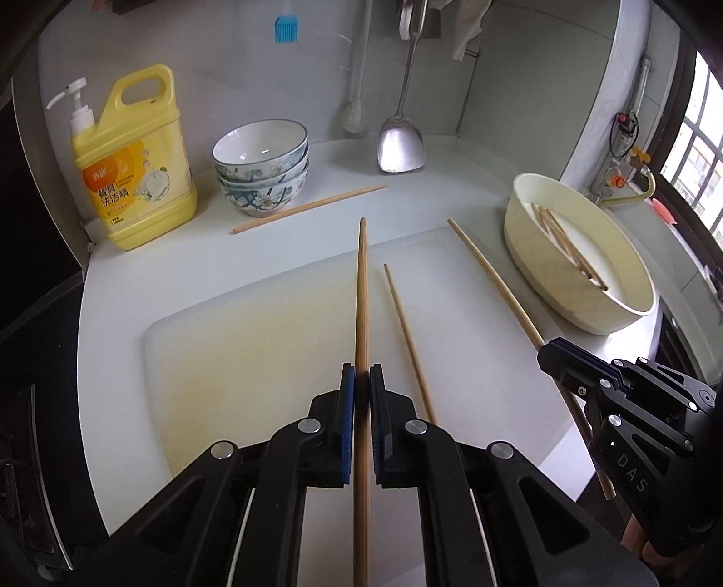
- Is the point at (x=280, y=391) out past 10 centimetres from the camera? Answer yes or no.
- Yes.
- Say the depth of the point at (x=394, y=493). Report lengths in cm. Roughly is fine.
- 15 centimetres.
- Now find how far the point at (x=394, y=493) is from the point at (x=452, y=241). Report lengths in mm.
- 279 millimetres.
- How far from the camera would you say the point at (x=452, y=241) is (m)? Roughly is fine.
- 0.33 metres.
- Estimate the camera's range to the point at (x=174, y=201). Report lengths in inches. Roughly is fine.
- 11 inches.
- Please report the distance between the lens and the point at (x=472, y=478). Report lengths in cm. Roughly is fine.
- 6 centimetres.
